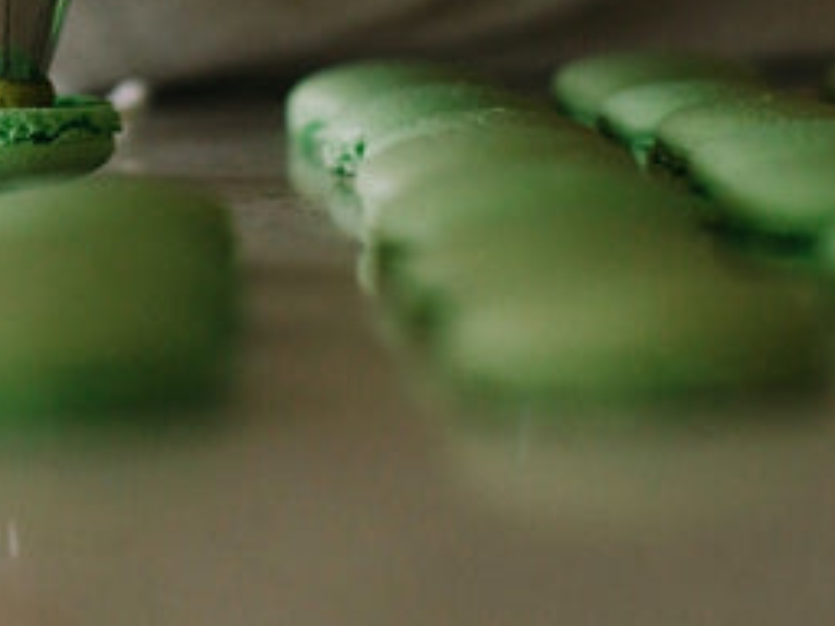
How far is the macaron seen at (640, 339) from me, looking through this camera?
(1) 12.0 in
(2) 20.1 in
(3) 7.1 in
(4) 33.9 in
1

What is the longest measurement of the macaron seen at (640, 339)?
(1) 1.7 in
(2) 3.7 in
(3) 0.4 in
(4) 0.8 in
1

